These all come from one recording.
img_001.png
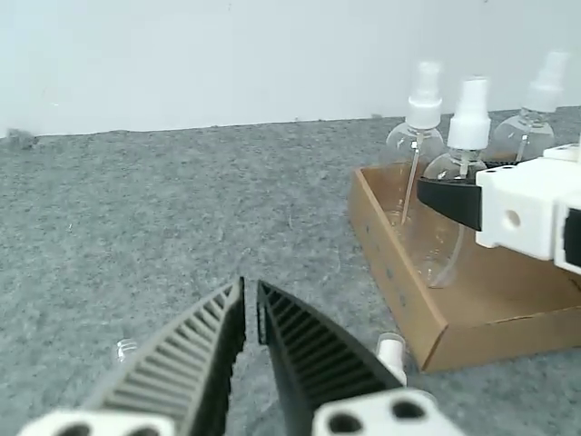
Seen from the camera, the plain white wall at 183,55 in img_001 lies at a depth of 417mm.
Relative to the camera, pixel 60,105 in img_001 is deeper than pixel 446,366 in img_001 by 172mm.
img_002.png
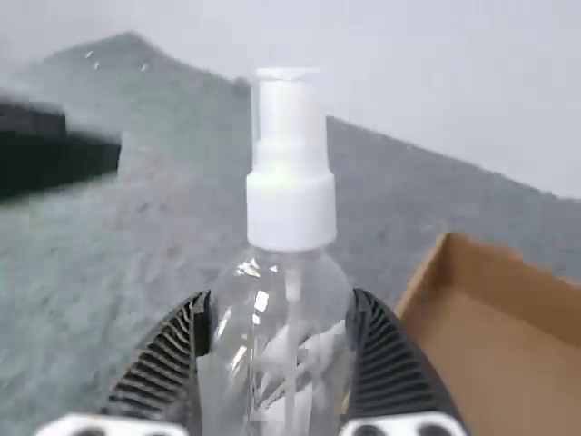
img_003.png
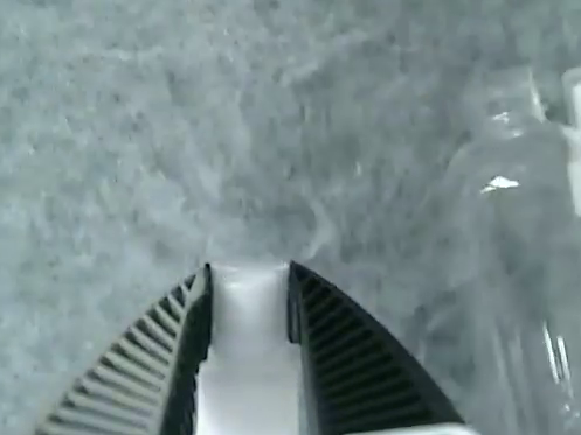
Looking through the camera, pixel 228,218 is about 170mm away.
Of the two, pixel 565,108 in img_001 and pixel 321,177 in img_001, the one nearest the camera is pixel 321,177 in img_001.
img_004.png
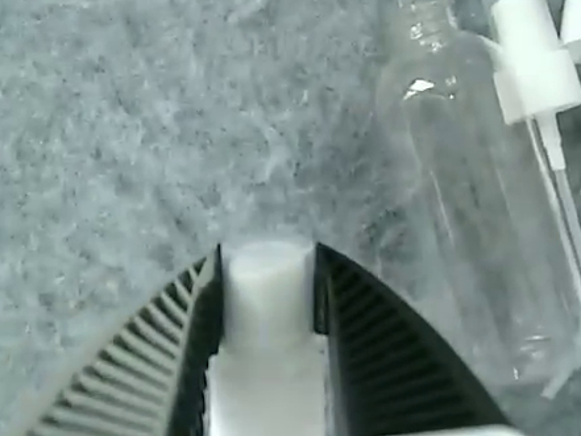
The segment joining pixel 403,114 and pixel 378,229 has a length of 40mm.
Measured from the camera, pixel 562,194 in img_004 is 191mm away.
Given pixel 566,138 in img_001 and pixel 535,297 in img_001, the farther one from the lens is pixel 566,138 in img_001.
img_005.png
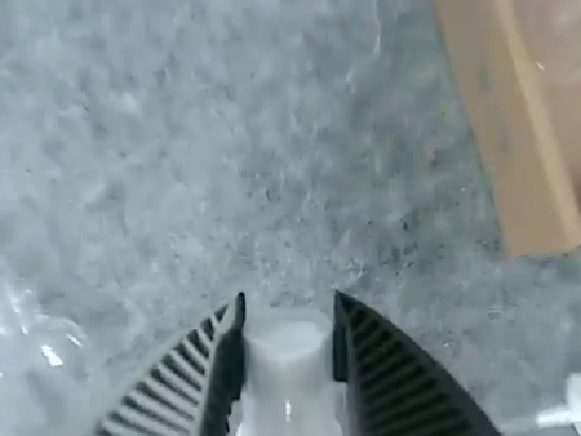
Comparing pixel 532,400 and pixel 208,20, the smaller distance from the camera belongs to pixel 532,400.
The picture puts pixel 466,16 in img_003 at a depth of 163mm.
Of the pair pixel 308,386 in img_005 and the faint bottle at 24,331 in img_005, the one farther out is the faint bottle at 24,331 in img_005.
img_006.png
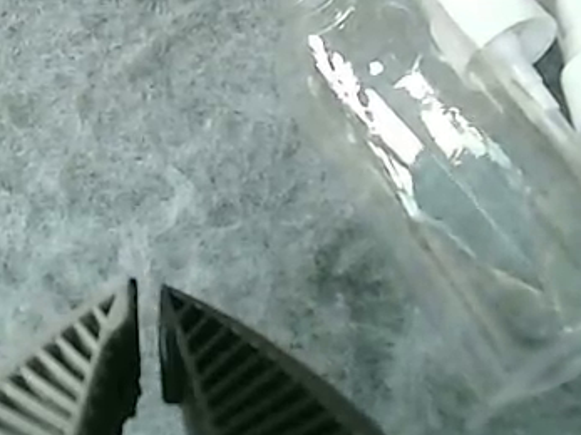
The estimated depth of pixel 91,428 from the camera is 95mm.
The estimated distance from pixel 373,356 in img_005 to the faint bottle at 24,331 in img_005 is 151mm.
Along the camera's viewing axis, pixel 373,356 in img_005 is 110mm out.
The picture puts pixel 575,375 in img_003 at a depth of 165mm.
